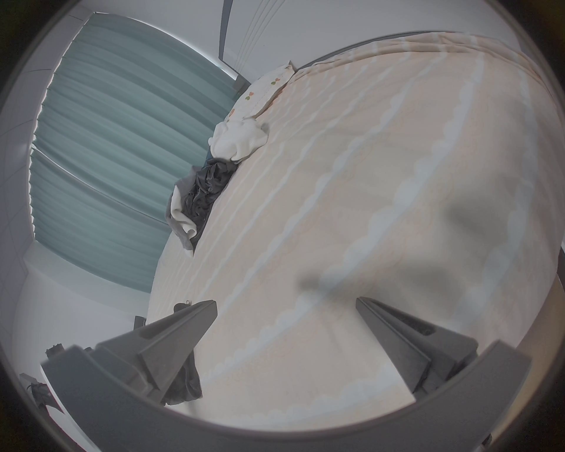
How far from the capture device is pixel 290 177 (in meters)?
0.209

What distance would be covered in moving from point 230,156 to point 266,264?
0.348 metres

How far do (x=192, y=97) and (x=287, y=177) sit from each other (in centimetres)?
160.6

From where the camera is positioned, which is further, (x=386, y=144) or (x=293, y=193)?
(x=293, y=193)

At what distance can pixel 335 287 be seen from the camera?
0.108 m

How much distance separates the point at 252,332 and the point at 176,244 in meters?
0.803

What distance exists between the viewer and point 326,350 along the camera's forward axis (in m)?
0.090

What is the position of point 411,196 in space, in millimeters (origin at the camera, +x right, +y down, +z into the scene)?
(94, -22, 89)

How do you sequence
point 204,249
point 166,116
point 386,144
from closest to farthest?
point 386,144, point 204,249, point 166,116

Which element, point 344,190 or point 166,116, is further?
point 166,116

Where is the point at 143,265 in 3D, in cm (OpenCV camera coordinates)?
(-206.7, 58.2, 173.8)

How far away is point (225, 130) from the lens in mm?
360

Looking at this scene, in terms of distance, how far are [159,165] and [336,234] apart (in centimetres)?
181.1

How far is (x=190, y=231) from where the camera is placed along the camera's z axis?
0.409 metres

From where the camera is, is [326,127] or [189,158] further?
[189,158]

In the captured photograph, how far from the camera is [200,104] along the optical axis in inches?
42.86

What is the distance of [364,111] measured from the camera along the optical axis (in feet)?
0.507

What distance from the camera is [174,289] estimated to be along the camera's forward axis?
0.459 meters

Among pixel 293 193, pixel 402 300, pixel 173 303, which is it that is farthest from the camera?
pixel 173 303

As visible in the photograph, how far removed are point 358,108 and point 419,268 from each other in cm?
21.2

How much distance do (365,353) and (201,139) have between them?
175.4 centimetres

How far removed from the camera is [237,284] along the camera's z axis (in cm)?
20.0

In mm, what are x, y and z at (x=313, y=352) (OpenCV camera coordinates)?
(24, 97, 96)
